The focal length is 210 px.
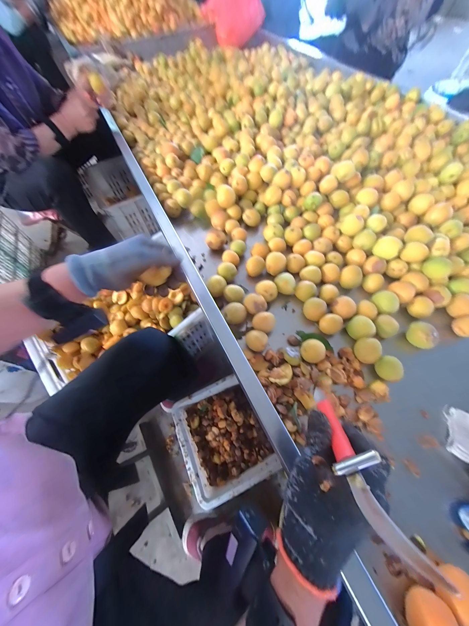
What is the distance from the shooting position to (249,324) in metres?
0.425

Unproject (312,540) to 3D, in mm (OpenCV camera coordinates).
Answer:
(62, 179, 166)

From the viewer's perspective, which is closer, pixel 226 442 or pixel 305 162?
pixel 305 162

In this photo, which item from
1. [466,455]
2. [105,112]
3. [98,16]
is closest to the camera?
[466,455]

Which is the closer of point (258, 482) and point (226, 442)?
point (258, 482)

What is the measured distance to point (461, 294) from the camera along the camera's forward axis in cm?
41.4

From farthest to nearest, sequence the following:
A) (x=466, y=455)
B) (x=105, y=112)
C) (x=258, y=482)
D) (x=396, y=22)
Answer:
(x=396, y=22)
(x=105, y=112)
(x=258, y=482)
(x=466, y=455)

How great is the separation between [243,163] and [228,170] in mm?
46

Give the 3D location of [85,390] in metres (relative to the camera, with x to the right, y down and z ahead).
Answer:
(-0.234, 0.122, 0.331)

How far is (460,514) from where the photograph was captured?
0.918 ft

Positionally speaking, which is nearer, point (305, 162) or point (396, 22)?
point (305, 162)

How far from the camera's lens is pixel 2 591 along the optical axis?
165 mm

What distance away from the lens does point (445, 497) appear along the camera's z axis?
0.303 m

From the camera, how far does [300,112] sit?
0.749 m

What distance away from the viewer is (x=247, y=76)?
811mm

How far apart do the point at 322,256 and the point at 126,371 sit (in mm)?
445

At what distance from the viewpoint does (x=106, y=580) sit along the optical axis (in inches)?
10.21

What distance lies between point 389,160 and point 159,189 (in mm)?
657

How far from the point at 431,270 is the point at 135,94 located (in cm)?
138.7

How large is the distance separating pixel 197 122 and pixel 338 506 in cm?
107.8

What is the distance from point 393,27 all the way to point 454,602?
197.3 centimetres

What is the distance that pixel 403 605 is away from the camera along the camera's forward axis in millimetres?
248

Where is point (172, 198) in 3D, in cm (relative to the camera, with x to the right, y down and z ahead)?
(-17.2, -31.8, 58.5)
